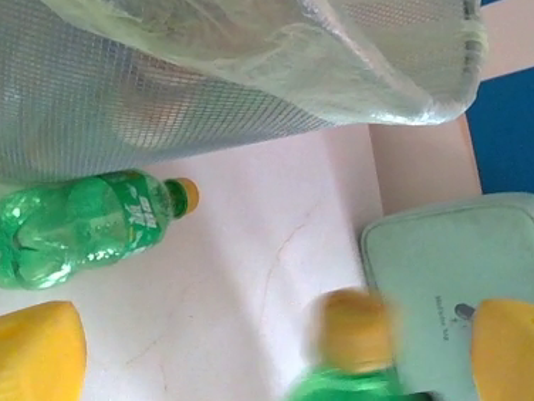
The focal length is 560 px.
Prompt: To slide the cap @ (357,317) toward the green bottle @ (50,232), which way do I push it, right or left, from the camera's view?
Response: left

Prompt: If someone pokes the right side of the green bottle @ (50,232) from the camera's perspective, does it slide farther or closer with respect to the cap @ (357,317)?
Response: farther

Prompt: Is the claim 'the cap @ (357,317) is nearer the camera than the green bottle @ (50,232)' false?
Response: no

